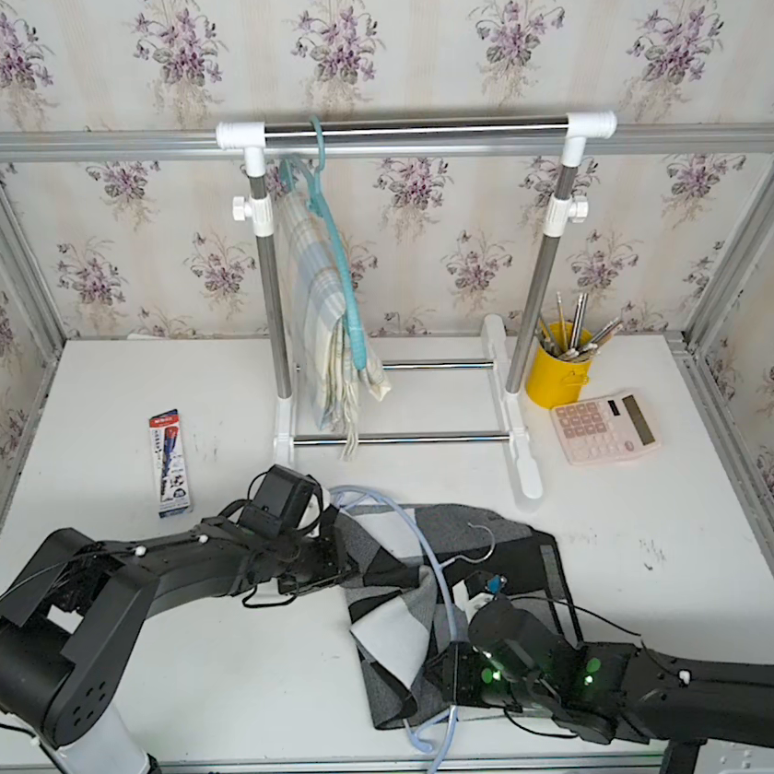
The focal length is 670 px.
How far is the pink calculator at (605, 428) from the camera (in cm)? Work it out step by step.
Real size: about 14.2 cm
Endpoints: (561, 437), (649, 419)
Size in pixels = sqrt((649 - 561)^2 + (437 - 419)^2) = 90 px
Depth = focal length * real size / size in pixels = 670 * 14.2 / 90 = 105.7 cm
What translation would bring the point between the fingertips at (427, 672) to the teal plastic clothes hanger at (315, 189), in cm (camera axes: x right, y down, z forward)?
-13.6, -58.5, -3.8
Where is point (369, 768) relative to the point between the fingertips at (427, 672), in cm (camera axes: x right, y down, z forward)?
-7.1, 10.5, -2.5
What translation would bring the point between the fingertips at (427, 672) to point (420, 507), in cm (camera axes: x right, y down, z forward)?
0.8, -17.8, 16.0
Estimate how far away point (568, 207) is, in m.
0.82
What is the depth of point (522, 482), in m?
0.99
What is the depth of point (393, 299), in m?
1.21
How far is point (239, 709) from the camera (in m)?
0.91
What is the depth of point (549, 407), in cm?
112.1
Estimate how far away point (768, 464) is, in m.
1.09
